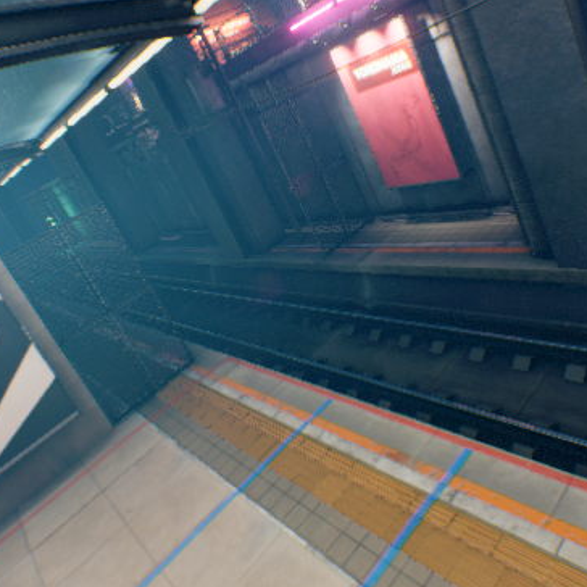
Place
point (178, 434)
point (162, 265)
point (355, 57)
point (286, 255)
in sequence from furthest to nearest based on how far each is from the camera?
1. point (162, 265)
2. point (286, 255)
3. point (355, 57)
4. point (178, 434)

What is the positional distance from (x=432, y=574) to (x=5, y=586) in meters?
7.63

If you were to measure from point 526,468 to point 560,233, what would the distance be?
494 centimetres

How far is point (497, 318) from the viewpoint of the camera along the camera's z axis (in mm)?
11928

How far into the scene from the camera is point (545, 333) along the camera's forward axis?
11.1 metres

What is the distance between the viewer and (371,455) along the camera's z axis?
27.5ft

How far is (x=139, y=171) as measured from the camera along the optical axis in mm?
30573

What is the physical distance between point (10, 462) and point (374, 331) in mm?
8653

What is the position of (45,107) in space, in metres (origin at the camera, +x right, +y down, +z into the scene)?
(-14.02, -10.62, 27.92)

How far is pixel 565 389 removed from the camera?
9.45 metres

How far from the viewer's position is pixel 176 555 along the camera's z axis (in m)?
8.43

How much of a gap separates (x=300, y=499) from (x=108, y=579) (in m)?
3.29

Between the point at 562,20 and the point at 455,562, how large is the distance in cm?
771

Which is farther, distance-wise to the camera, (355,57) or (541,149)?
(355,57)

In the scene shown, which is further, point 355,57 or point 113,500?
point 355,57

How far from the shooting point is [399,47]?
12155mm

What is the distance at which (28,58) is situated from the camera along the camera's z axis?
3479mm

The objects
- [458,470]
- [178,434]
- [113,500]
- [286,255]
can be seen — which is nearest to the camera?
[458,470]

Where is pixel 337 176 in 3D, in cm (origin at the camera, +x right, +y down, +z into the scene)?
(155, -418, 1776)

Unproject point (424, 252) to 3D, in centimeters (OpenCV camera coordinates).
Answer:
(349, -117, 1375)

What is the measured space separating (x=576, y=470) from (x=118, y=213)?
90.9 feet

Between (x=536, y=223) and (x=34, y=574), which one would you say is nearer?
(x=34, y=574)

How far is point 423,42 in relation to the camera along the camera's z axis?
12318mm
